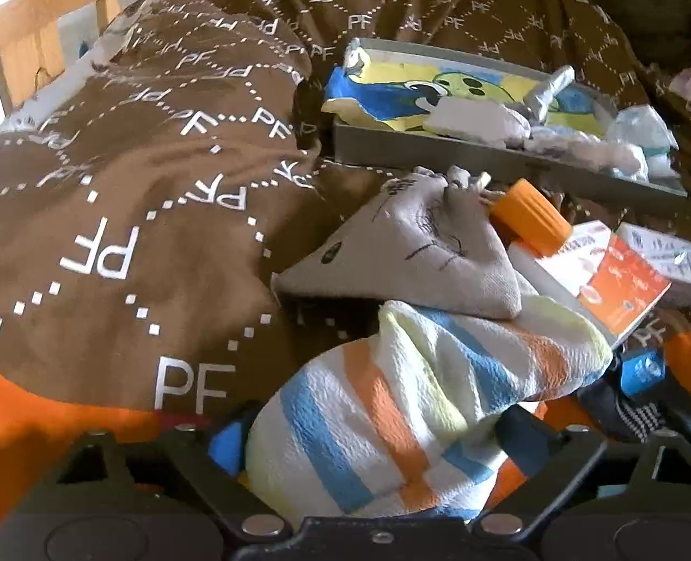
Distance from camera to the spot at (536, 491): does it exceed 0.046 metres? Yes
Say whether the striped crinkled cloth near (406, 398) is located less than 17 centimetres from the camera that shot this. Yes
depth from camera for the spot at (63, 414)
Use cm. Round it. It's about 12 centimetres away.
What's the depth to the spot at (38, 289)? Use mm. I'd say 133 millimetres.
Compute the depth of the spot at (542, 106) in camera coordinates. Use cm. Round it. Close to 34 centimetres.
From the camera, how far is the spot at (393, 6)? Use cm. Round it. Approximately 48 centimetres.
